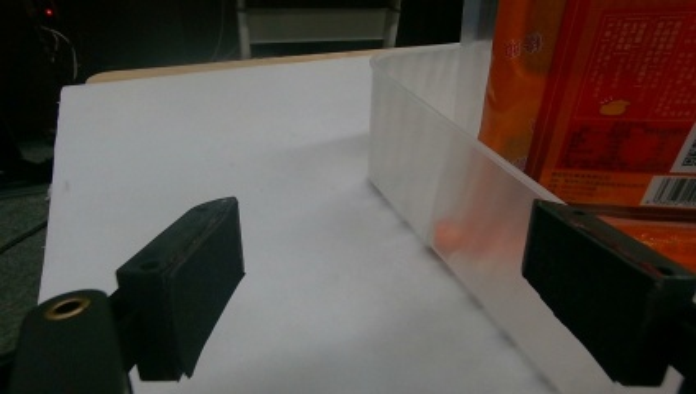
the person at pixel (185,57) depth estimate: Person not found.
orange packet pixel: (603,99)
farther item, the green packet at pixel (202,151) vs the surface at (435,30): Green packet not visible.
